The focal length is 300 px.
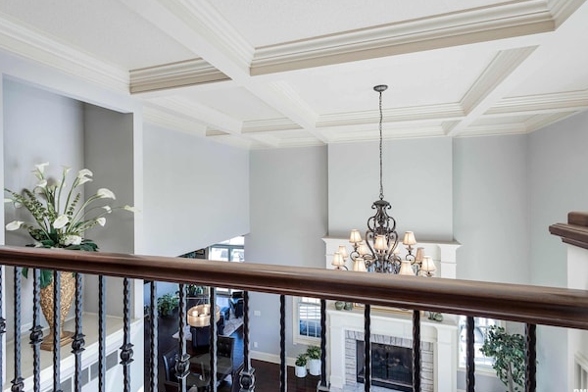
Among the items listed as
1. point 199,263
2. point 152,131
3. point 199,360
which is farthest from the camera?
point 199,360

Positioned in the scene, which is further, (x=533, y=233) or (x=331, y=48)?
(x=533, y=233)

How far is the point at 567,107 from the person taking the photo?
125 inches

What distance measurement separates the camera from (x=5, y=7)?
1.68m

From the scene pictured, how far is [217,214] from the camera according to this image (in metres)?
5.19

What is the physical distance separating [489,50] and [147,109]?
335cm

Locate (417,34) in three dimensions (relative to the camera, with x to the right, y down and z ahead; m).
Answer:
(0.77, -1.01, 1.87)

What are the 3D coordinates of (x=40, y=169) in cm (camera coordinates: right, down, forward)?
(-179, -19, 212)

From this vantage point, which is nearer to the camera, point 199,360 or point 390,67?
point 390,67

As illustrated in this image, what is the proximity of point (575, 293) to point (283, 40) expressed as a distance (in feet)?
6.64

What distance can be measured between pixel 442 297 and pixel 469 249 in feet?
16.9

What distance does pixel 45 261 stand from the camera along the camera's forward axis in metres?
1.00

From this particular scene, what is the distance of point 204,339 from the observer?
569 cm

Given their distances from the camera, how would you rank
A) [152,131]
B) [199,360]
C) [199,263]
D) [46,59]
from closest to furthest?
[199,263] → [46,59] → [152,131] → [199,360]

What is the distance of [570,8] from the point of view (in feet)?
4.93

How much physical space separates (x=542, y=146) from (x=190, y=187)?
509 cm

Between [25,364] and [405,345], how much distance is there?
193 inches

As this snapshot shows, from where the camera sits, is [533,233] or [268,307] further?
[268,307]

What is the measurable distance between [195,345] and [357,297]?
5.88 meters

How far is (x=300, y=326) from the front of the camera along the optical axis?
6.04m

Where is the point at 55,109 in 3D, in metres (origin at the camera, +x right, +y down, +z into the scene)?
(-2.04, -0.74, 2.55)

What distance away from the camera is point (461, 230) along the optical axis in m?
5.09

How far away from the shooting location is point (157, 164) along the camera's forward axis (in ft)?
12.7
